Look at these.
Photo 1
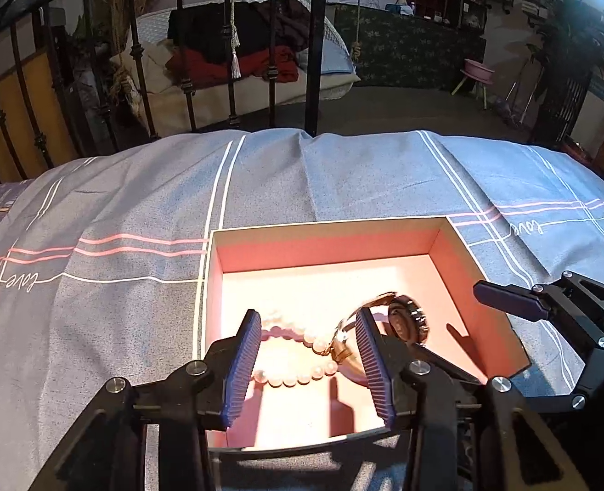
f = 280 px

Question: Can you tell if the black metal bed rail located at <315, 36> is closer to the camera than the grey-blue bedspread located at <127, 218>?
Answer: No

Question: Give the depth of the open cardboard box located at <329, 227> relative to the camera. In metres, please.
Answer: The open cardboard box located at <329, 227> sits about 0.215 m away.

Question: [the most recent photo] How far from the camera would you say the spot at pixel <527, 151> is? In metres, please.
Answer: The spot at pixel <527, 151> sits about 0.435 m away.

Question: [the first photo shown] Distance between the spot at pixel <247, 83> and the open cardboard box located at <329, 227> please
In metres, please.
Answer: Approximately 1.115 m.

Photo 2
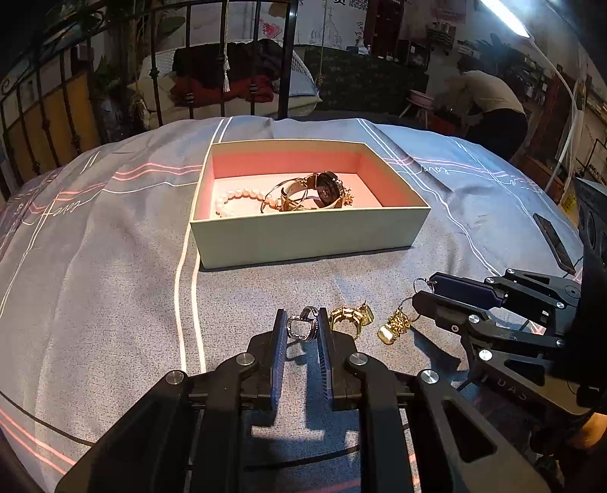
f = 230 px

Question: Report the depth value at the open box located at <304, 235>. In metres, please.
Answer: Looks like 0.174 m.

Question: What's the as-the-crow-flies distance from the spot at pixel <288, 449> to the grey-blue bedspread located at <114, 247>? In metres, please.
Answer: Close to 0.223 m.

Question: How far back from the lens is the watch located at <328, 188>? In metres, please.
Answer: The depth is 0.229 m.

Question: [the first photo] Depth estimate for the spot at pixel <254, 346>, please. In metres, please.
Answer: I'd estimate 0.109 m.

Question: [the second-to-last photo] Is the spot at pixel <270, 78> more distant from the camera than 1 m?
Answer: No

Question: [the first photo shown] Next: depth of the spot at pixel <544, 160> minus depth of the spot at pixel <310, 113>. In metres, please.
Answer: Just about -0.360 m.

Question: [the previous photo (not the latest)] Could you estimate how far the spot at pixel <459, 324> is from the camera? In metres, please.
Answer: About 0.206 m.

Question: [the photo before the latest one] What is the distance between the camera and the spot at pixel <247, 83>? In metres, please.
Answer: 1.059 m, roughly.

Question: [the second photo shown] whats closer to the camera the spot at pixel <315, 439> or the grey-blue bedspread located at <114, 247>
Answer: The spot at pixel <315, 439> is nearer.

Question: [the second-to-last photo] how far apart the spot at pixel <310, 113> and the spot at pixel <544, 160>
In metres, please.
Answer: roughly 0.645 m

